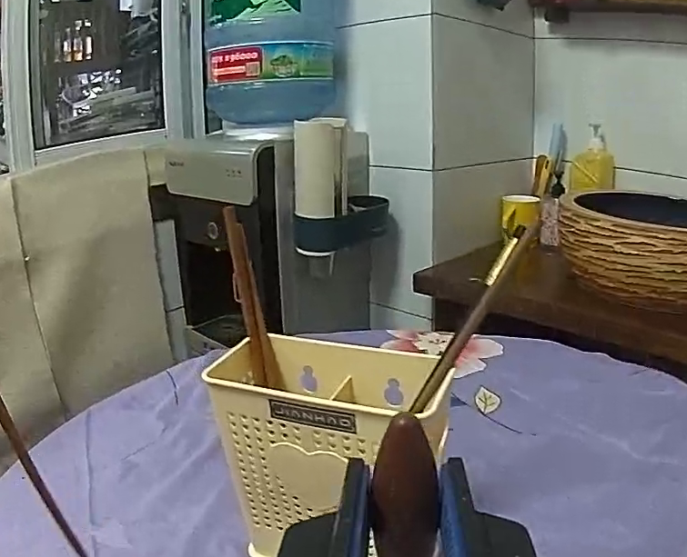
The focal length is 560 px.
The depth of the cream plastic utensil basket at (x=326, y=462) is 31.2 cm.
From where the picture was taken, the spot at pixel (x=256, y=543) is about 37.4 cm away.
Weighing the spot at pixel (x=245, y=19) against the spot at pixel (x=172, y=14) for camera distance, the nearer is the spot at pixel (x=245, y=19).
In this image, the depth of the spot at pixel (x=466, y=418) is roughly 54.8 cm.
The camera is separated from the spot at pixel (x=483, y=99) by 111.3 cm.
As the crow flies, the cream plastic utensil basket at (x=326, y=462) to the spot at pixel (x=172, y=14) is 114.9 cm.
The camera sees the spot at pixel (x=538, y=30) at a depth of 119.9 cm.
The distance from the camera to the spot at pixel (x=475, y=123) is 110.3 cm.
